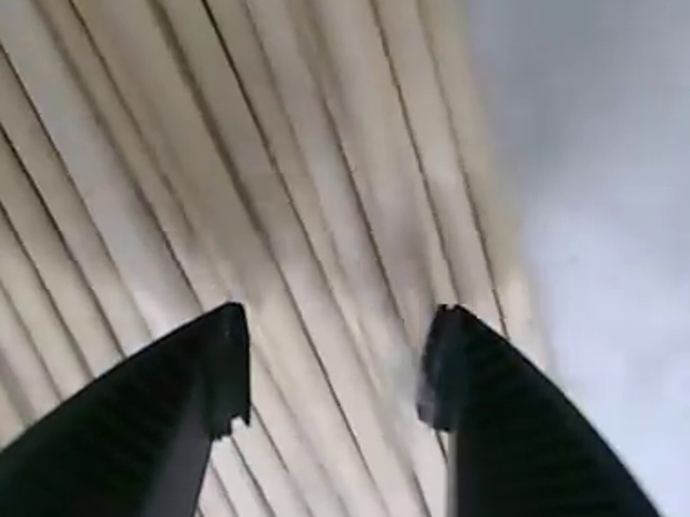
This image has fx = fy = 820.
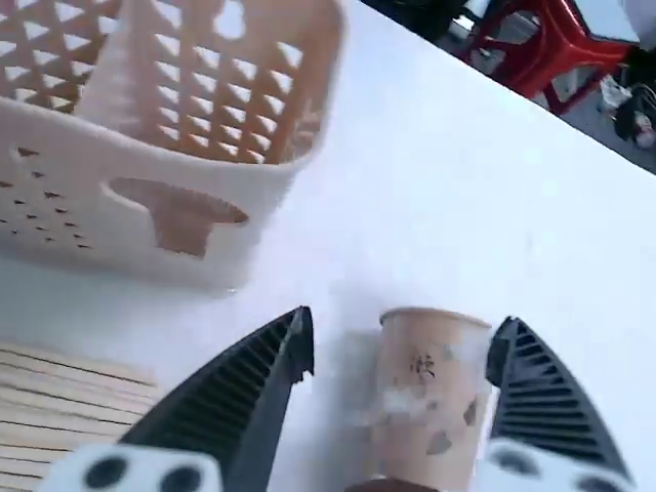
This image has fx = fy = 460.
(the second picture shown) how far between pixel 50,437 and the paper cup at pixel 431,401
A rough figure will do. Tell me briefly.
Around 0.19 meters, point to point.
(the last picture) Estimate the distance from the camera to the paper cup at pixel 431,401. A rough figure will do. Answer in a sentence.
It's about 0.23 meters away.
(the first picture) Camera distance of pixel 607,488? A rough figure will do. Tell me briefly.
Somewhere near 0.09 meters.
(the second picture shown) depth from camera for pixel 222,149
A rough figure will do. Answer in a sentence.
I'd estimate 0.28 meters.
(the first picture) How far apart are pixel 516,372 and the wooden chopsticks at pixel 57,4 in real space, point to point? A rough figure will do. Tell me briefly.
approx 0.09 meters
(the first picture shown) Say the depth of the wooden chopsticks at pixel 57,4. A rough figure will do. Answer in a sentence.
Its depth is about 0.13 meters.
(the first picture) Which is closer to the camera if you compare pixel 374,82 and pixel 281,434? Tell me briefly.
pixel 374,82
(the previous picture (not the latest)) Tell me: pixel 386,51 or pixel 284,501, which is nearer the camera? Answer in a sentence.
Pixel 386,51 is closest.
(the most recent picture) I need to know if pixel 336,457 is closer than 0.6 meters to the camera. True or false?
true
